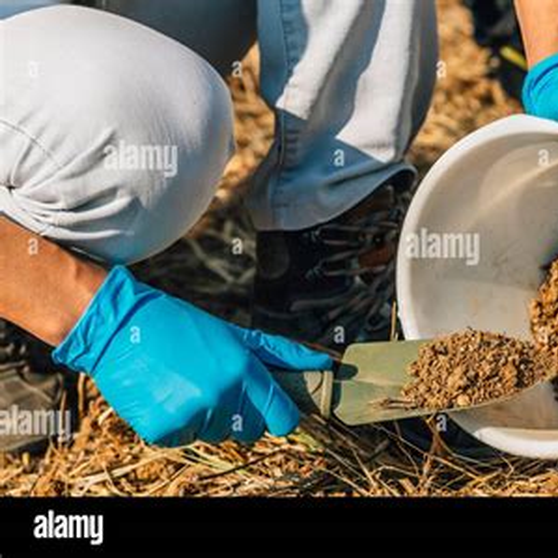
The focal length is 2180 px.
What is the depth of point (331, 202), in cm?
184.5
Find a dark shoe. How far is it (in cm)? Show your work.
Position in the image: (346, 290)
Edges: (308, 230), (458, 454)
Size in the image = √((458 - 308)² + (454 - 230)²) = 270 px
Real size ≈ 23.4 cm
Depth = focal length × real size / size in the image = 2180 × 23.4 / 270 = 188.9 cm
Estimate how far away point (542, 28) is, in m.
1.720
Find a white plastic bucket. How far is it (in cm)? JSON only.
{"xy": [527, 224], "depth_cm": 179.6}
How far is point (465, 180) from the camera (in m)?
1.730
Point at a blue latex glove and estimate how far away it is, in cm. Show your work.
Position in the image: (183, 364)
Edges: (71, 331), (295, 409)
Size in the image = √((295 - 71)² + (409 - 331)²) = 237 px
Real size ≈ 17.4 cm
Depth = focal length × real size / size in the image = 2180 × 17.4 / 237 = 160.1 cm
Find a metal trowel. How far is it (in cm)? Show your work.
Position in the image: (362, 385)
Edges: (282, 387), (530, 389)
Size in the image = √((530 - 282)² + (389 - 387)²) = 248 px
Real size ≈ 18.9 cm
Depth = focal length × real size / size in the image = 2180 × 18.9 / 248 = 166.1 cm
